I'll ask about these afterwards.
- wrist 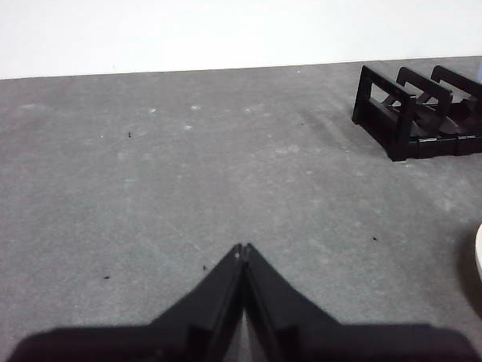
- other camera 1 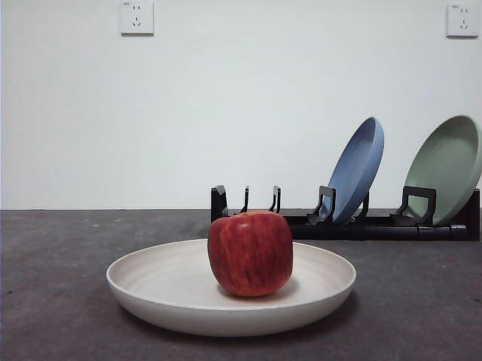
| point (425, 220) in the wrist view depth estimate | 33.2 cm |
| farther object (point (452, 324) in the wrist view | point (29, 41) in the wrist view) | Point (29, 41) in the wrist view |
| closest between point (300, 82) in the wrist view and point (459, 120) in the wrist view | Point (459, 120) in the wrist view |
